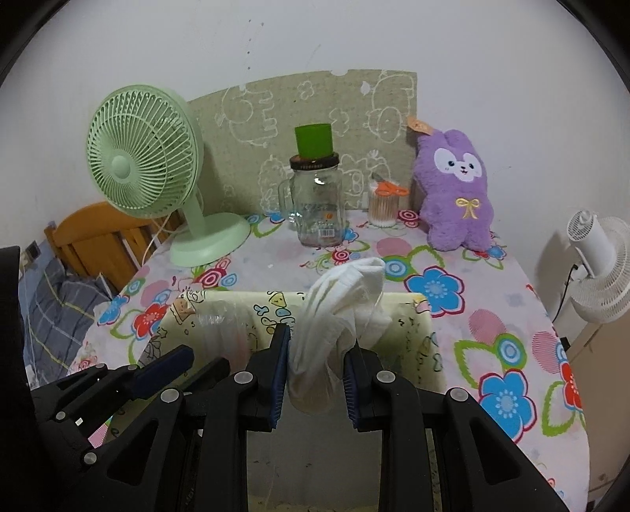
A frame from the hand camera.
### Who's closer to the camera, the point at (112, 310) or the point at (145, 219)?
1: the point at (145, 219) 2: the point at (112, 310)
2: the point at (112, 310)

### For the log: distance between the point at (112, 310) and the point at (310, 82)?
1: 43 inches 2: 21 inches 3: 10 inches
2: 21 inches

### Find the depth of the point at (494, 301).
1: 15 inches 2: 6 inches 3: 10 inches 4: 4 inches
3: 10 inches

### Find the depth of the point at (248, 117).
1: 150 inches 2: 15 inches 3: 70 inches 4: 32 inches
2: 15 inches

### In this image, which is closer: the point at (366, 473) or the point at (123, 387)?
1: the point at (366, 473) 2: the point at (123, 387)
2: the point at (123, 387)

